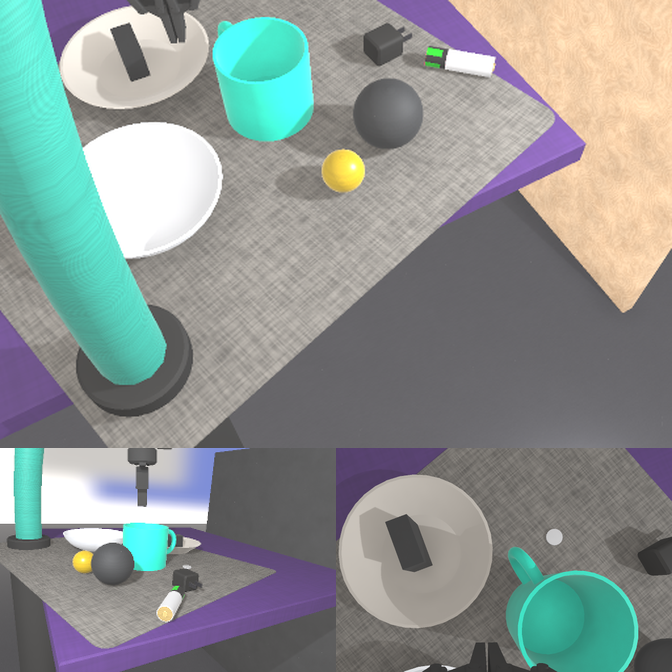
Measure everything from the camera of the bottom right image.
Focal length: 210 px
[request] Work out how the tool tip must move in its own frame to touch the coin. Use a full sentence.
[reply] The coin is 3.1 in right, 3.7 in up and 4.5 in forward.
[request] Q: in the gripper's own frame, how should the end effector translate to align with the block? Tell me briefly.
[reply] 2.8 in left and 3.2 in up should do it.
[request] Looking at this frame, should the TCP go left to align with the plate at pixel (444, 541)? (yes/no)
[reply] yes
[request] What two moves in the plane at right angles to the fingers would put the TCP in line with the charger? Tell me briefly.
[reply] It needs 6.9 in right and 2.7 in up.
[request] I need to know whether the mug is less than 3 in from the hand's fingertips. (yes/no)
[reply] no
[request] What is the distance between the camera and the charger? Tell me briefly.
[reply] 8.2 in.
